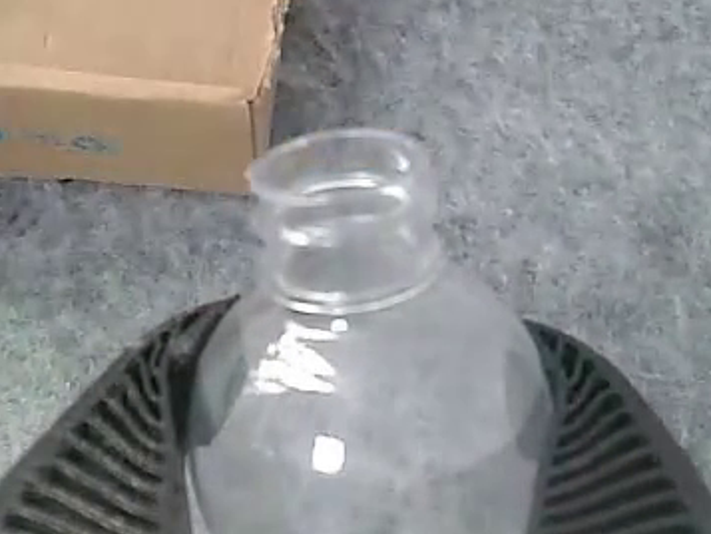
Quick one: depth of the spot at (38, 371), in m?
0.222 m
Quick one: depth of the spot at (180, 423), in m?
0.113 m
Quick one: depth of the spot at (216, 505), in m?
0.115 m
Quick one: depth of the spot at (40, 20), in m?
0.248 m
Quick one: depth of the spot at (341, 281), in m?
0.118 m
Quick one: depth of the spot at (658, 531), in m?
0.090 m
